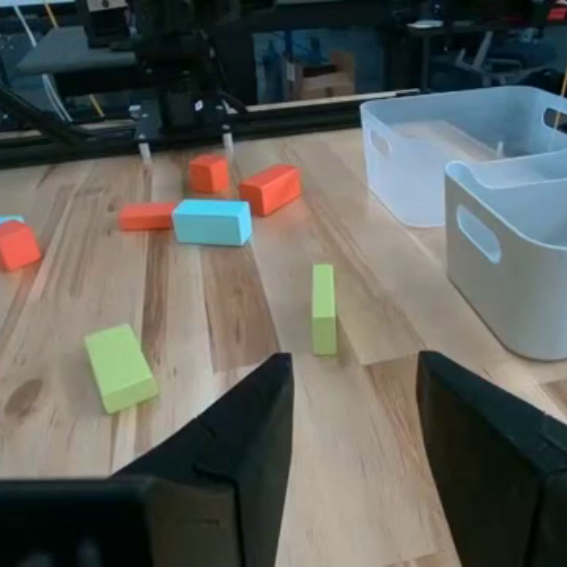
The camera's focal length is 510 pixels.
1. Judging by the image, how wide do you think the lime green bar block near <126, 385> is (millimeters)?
about 28 mm
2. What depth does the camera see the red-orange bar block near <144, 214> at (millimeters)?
about 475 mm
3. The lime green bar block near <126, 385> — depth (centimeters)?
about 28.4 cm
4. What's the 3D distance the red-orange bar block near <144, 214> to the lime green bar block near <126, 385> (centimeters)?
about 23.2 cm
